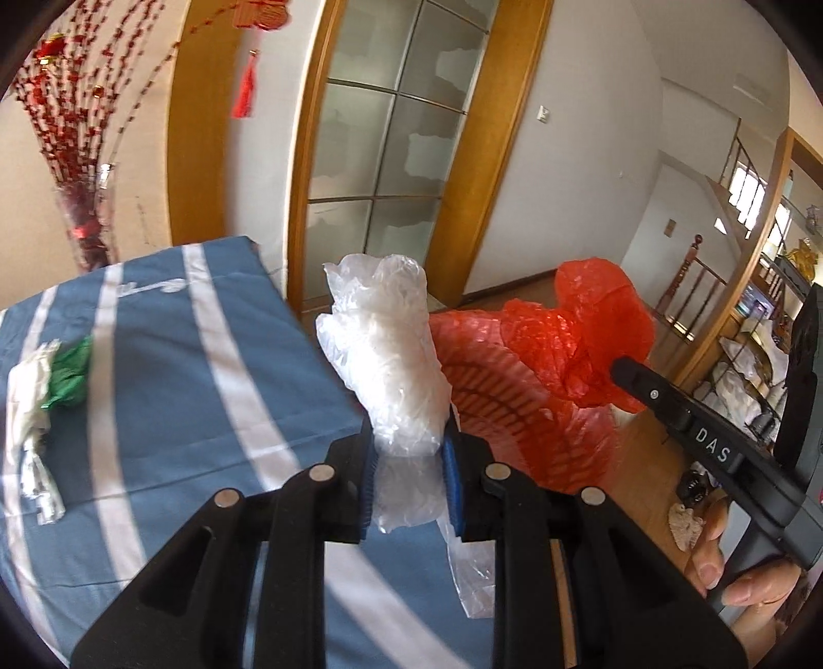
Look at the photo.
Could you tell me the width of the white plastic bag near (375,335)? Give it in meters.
0.037 meters
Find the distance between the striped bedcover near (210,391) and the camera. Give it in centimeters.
21.5 centimeters
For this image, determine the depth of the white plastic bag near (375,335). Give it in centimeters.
11.0 centimeters
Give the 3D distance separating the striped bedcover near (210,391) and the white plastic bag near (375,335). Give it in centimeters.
18.6 centimeters
